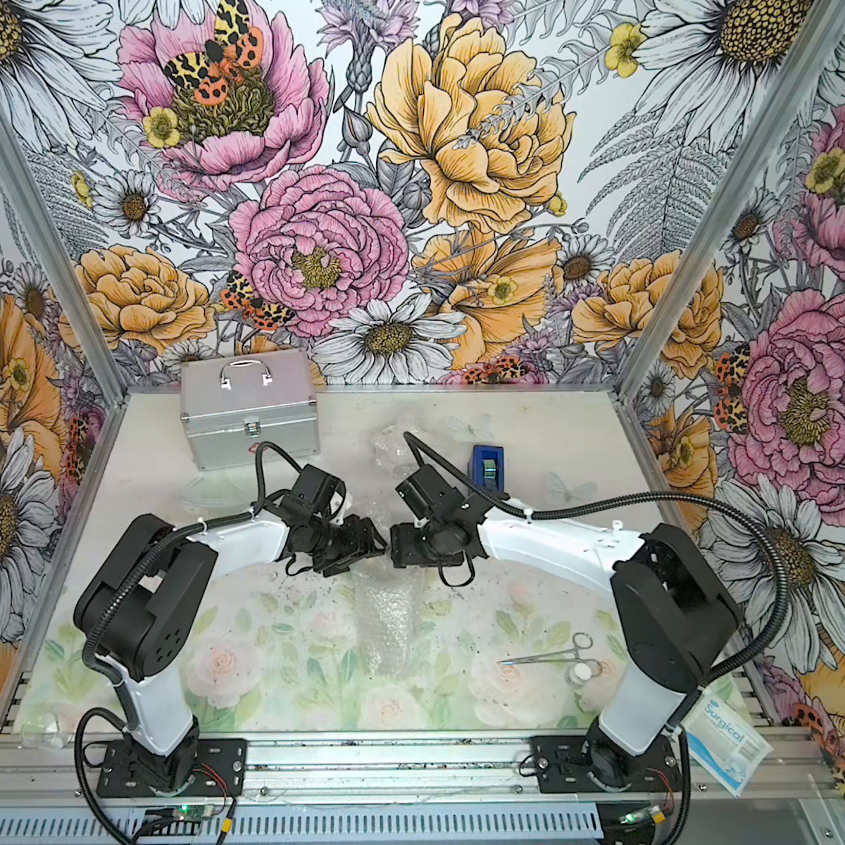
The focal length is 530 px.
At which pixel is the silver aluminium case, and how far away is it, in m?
(229, 406), 0.998 m
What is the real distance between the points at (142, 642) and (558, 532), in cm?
42.4
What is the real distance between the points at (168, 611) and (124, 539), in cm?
8.8
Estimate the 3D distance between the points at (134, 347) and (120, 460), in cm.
26.0
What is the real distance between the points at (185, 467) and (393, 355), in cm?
51.4
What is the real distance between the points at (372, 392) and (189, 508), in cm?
49.3
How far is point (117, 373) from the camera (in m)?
1.23
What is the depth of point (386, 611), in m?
0.83
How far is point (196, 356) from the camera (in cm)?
121.0
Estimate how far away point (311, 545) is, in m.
0.80
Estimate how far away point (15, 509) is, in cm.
90.4
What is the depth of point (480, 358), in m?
1.22
